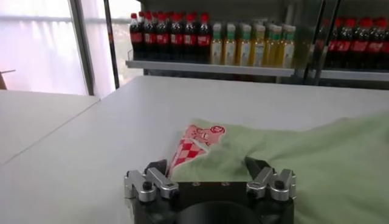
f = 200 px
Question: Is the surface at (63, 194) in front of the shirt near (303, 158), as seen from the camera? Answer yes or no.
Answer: Yes.

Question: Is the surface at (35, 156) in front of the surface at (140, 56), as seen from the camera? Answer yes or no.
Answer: Yes.

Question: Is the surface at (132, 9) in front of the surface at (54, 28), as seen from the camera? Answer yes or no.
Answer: Yes.

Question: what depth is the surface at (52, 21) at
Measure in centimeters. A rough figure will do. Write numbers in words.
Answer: One hundred seventy-six centimetres.

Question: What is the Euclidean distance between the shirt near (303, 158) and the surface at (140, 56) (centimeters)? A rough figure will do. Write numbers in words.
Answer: One hundred two centimetres.

